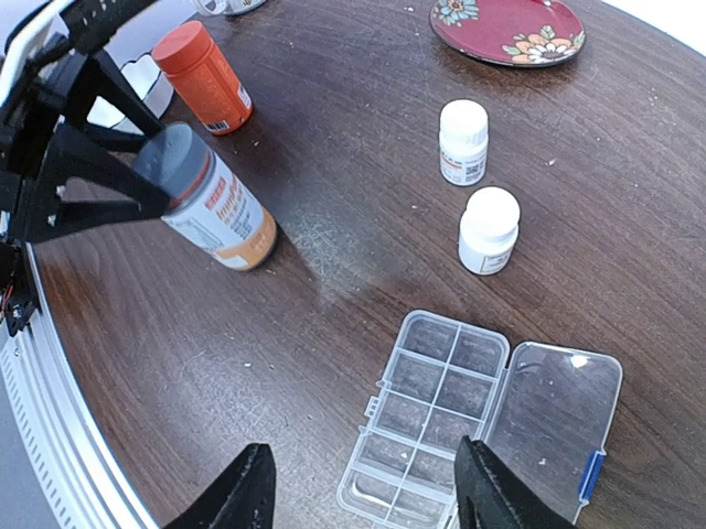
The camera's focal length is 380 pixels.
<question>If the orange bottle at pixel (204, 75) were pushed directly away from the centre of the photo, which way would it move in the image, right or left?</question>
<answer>Left.</answer>
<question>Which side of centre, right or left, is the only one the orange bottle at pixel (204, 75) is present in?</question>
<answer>Left.</answer>
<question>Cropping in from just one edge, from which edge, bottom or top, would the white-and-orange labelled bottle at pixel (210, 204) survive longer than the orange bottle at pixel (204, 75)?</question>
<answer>Top.</answer>
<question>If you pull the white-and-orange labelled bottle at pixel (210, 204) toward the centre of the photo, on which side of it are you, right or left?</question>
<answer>Right.</answer>
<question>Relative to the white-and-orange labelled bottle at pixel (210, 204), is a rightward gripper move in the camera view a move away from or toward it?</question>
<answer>Away from.</answer>
